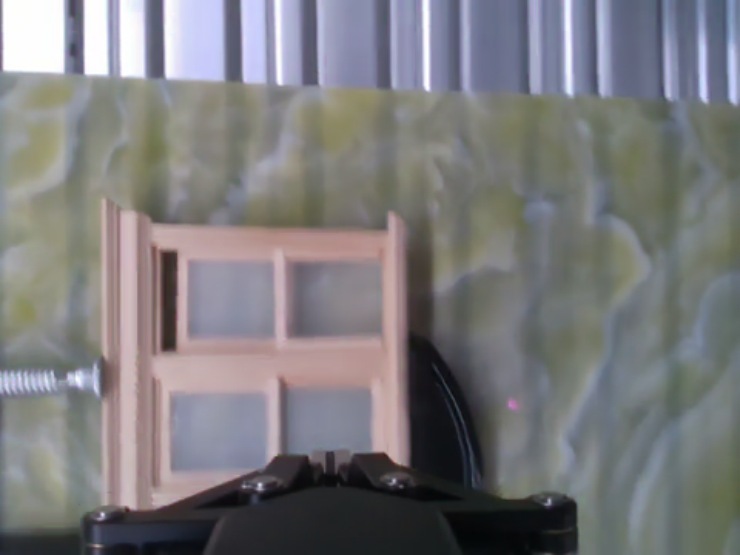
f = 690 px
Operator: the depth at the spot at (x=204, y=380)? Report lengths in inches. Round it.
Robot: 14in
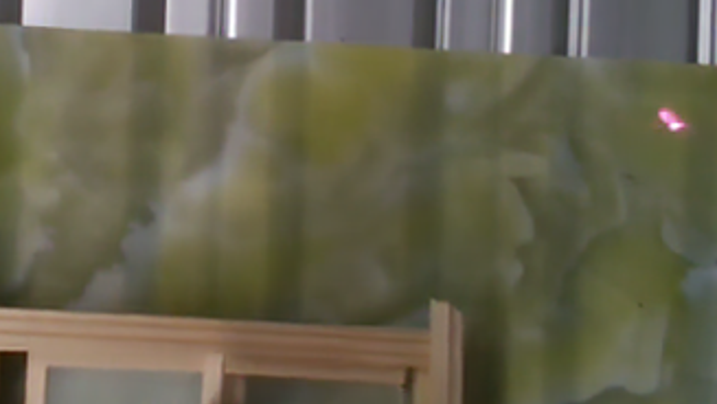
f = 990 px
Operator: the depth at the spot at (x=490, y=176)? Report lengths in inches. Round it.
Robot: 11in
